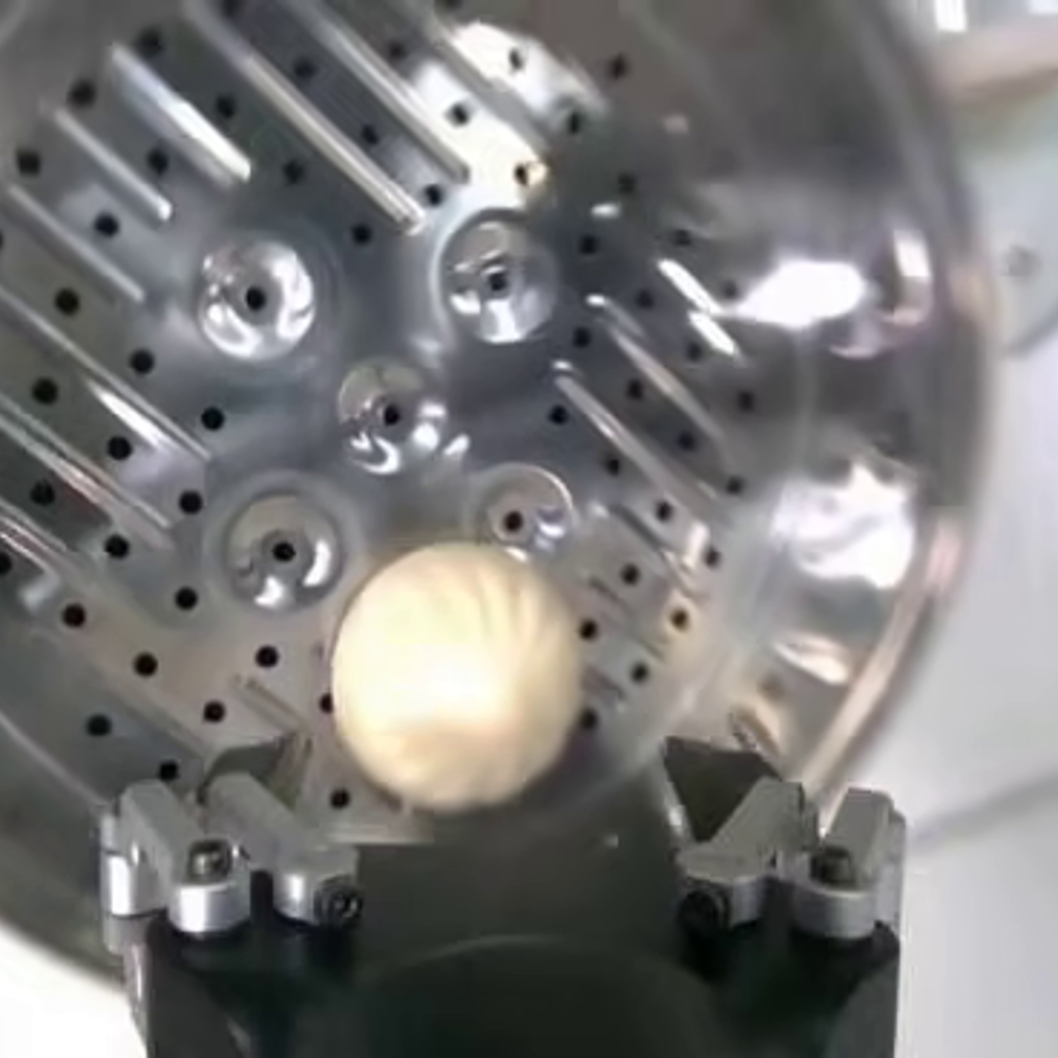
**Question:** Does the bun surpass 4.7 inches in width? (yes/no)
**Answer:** No

